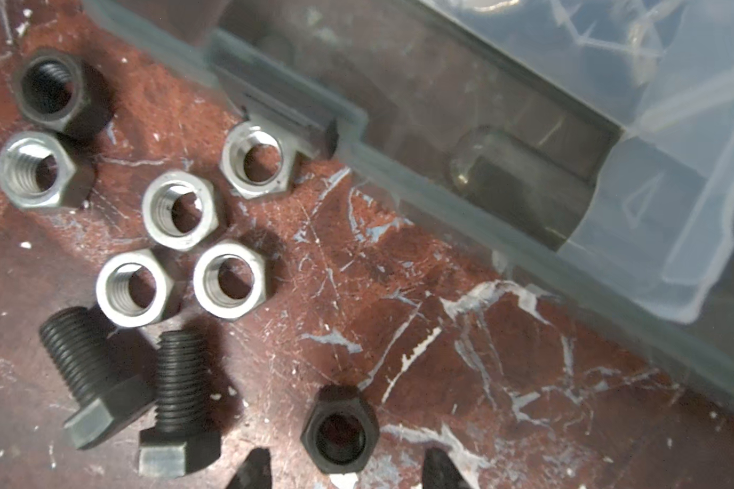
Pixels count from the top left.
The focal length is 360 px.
I need the actual distance from the shiny silver nut located at [26, 151] to the dark nut located at [340, 438], not the on-screen one.
13.9 cm
Quick one: is the dark nut located at [340, 438] under 4 cm wide?
Yep
Estimate the camera's range to the black screw located at [112, 393].
11.0 cm
